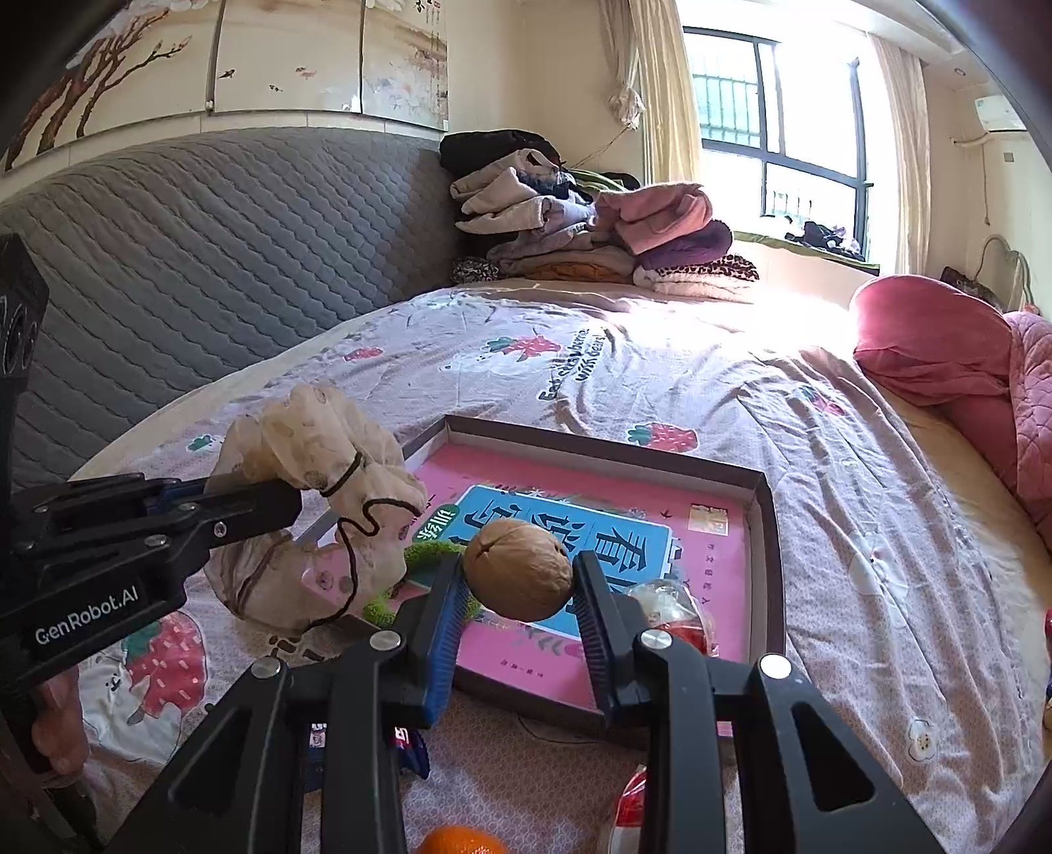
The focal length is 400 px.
Would nudging the camera leftward bring the pouch closer to the middle of the view?
yes
If the wrist turned the camera away from the pouch, would it be turning right or left?
right
